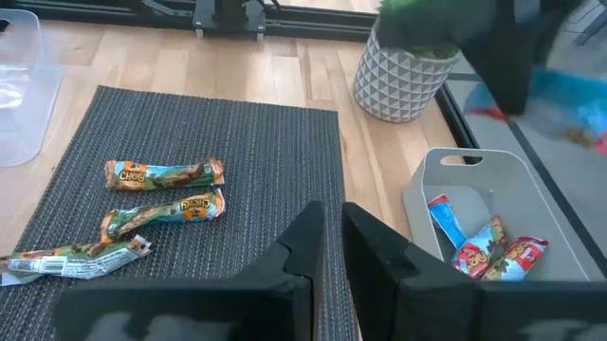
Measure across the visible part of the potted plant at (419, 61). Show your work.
Physical size ≈ 12.1 cm
Edges: (367, 42), (448, 72)
Apparent size = sqrt((448 - 367)^2 + (72 - 42)^2) = 86 px
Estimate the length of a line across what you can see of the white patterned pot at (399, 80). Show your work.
Physical size ≈ 11.9 cm
Edges: (359, 67), (436, 91)
Apparent size = sqrt((436 - 359)^2 + (91 - 67)^2) = 81 px
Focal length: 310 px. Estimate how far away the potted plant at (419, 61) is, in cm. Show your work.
Depth = focal length * physical size / apparent size = 310 * 12.1 / 86 = 43.6 cm
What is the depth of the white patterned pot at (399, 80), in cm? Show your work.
Depth = focal length * physical size / apparent size = 310 * 11.9 / 81 = 45.5 cm
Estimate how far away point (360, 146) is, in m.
0.465
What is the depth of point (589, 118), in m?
0.184
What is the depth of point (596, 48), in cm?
258.3
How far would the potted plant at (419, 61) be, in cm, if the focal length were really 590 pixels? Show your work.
Depth = focal length * physical size / apparent size = 590 * 12.1 / 86 = 83.0 cm
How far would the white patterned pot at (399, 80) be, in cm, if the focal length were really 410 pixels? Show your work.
Depth = focal length * physical size / apparent size = 410 * 11.9 / 81 = 60.2 cm
